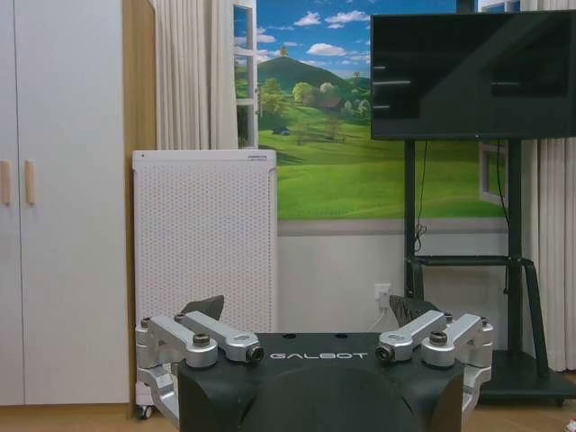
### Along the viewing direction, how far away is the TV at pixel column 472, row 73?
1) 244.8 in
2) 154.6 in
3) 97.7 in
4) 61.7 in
4)

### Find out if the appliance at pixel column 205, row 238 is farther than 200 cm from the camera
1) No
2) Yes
1)

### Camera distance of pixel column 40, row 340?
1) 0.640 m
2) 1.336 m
2)

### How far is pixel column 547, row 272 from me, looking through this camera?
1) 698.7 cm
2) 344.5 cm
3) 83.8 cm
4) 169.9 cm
4)

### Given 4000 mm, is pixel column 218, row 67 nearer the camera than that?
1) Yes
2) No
1)

